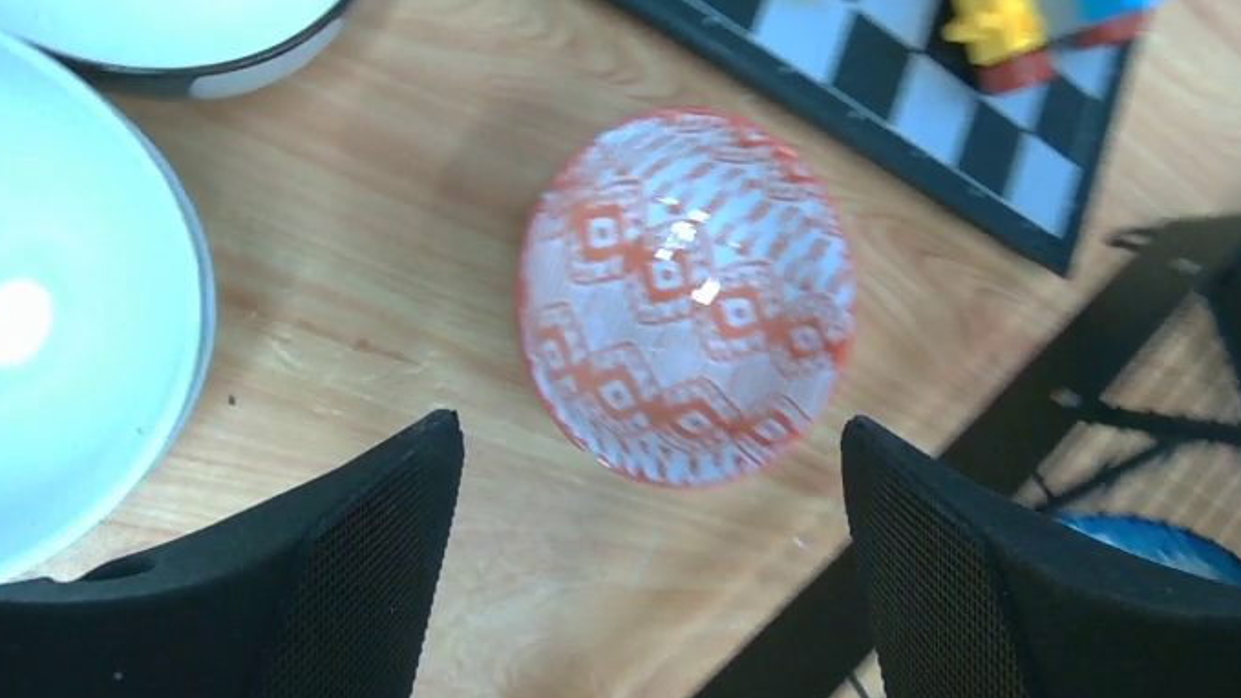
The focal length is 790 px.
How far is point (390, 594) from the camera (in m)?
0.11
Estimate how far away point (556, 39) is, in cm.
28.2
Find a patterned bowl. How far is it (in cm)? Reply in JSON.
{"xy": [684, 262], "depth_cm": 29.3}
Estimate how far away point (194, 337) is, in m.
0.16
